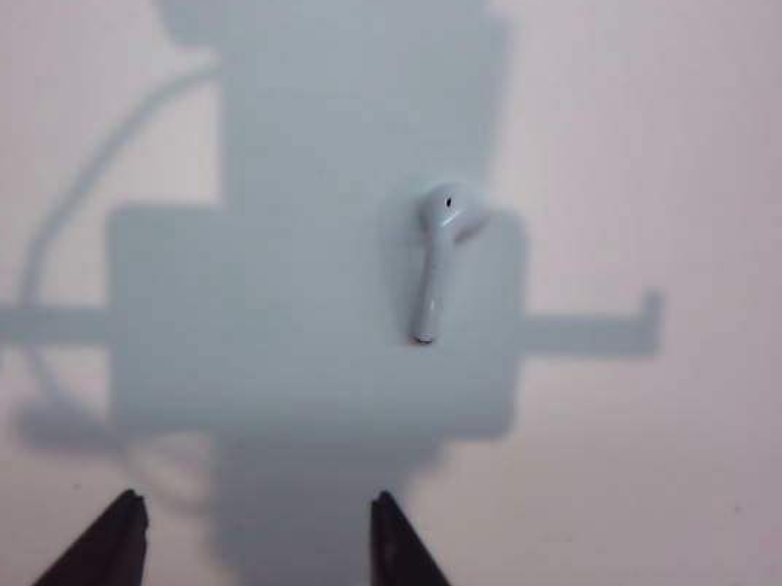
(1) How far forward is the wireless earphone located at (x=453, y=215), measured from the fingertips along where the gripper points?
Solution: 3.9 inches forward.
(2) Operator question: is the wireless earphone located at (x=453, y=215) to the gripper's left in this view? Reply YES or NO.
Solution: NO
